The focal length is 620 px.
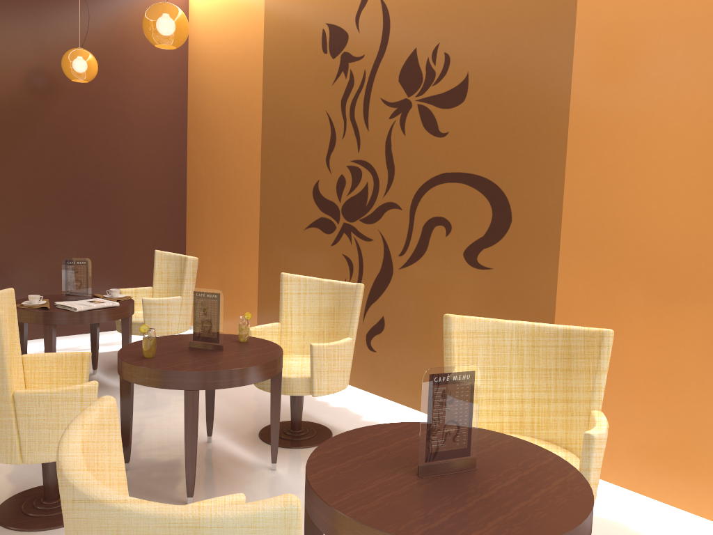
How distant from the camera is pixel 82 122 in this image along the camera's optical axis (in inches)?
238

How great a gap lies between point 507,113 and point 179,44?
7.23 ft

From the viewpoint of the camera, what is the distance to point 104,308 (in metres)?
4.53

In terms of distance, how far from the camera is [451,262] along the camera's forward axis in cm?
400

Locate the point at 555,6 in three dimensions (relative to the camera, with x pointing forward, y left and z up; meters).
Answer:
(3.38, -1.09, 1.43)

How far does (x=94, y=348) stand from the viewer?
203 inches

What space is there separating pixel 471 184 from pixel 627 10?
4.13 ft

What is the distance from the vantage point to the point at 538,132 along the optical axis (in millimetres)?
3490

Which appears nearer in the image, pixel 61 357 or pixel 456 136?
pixel 61 357

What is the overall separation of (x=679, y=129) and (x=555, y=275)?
38.0 inches

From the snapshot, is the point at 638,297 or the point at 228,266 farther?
the point at 228,266

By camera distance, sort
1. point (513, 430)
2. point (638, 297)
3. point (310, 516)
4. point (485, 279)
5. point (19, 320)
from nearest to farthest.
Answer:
1. point (310, 516)
2. point (513, 430)
3. point (638, 297)
4. point (485, 279)
5. point (19, 320)

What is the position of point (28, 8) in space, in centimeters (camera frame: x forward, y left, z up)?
(562, 298, 236)

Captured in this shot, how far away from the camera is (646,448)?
309cm

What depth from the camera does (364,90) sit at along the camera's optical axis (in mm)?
4581

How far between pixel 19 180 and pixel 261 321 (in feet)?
8.48

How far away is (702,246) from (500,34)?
169cm

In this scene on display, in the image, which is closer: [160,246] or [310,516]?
[310,516]

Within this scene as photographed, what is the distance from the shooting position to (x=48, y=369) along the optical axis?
3181 millimetres

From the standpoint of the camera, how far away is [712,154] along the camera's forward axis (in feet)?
9.24

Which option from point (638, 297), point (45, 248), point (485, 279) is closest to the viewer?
point (638, 297)

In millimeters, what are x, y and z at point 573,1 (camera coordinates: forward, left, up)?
(3302, -1160, 1424)

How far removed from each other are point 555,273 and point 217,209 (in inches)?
153
